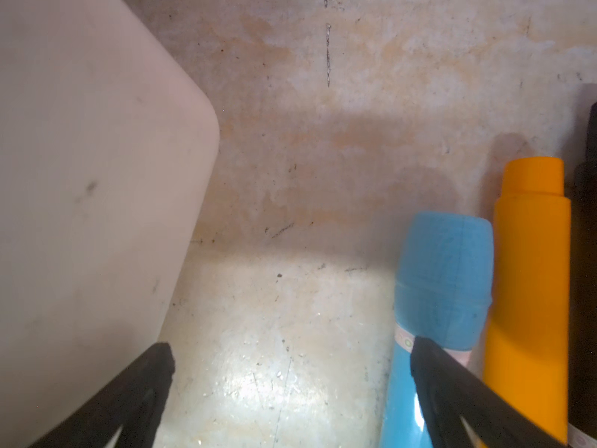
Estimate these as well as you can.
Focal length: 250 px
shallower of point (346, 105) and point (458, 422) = Point (458, 422).
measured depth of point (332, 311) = 17 cm.
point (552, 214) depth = 14 cm.
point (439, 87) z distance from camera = 17 cm.
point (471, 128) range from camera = 17 cm.
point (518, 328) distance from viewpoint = 13 cm.
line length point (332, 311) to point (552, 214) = 13 cm.
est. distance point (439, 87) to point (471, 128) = 3 cm.
